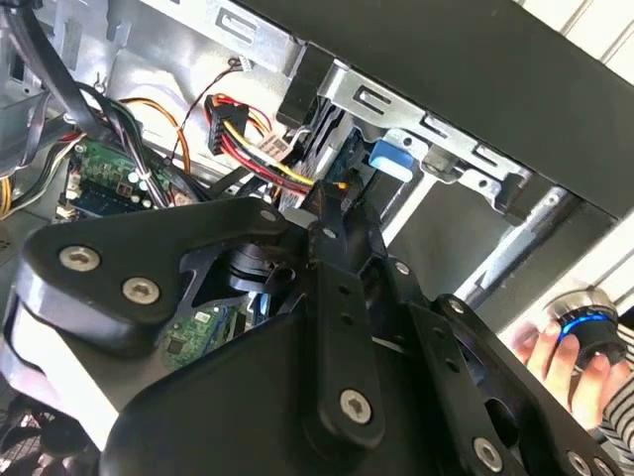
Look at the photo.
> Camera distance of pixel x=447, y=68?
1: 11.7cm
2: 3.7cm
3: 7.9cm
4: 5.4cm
1
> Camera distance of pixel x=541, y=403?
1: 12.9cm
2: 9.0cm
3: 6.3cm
2
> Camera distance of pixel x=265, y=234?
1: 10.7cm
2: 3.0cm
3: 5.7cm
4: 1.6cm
1
